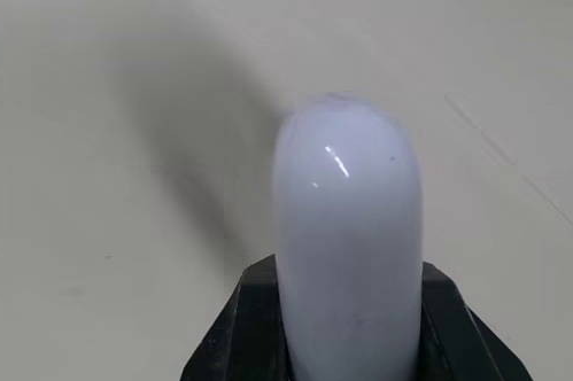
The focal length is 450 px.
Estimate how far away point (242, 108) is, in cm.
26.0
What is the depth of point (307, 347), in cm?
6.4
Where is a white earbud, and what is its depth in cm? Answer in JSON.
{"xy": [347, 200], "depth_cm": 5.9}
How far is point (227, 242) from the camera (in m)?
0.209
